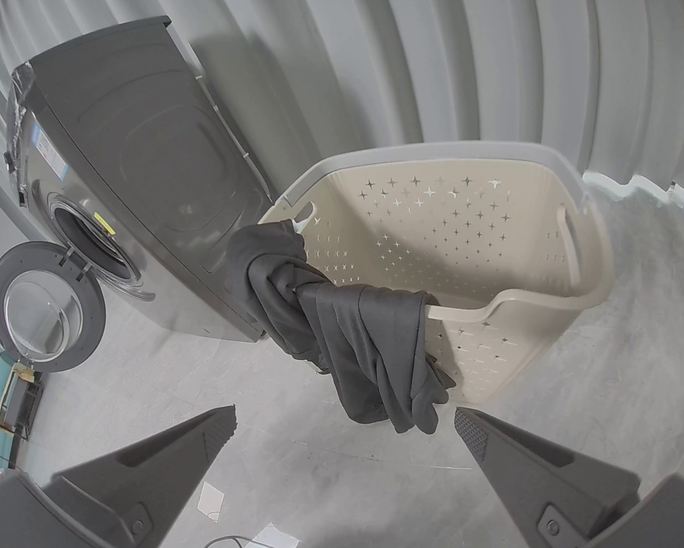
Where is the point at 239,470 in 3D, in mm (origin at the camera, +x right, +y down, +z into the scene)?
(-242, 458, 428)

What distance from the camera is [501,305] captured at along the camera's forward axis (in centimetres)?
14.2

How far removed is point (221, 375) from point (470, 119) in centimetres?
107.4

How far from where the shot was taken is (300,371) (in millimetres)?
559

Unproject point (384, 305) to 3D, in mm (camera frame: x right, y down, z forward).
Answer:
(38, 28, 209)

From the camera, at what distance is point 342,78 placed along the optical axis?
2.014 feet

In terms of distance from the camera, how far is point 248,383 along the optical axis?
587 mm

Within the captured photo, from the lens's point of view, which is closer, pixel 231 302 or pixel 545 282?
pixel 545 282

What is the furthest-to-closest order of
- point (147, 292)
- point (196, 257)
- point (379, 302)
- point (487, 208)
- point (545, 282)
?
point (147, 292), point (196, 257), point (487, 208), point (545, 282), point (379, 302)

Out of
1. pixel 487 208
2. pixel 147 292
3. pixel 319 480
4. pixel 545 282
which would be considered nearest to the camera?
pixel 545 282

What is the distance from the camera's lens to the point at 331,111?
67.4 cm

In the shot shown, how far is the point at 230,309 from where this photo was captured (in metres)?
0.569

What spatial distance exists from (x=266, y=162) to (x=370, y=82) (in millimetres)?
432

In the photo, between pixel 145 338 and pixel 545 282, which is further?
pixel 145 338

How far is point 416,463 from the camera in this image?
1.134 ft

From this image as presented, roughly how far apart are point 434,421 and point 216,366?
0.650 meters

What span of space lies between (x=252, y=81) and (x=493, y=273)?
2.849 ft

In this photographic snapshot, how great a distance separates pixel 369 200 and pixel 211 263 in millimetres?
387

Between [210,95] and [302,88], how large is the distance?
26.4 centimetres

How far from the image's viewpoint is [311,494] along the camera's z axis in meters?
0.357

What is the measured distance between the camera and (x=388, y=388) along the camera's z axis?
272mm

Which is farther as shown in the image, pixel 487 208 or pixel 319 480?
pixel 319 480

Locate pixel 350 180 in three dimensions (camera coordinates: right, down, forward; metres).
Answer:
(0.016, -0.170, 0.420)
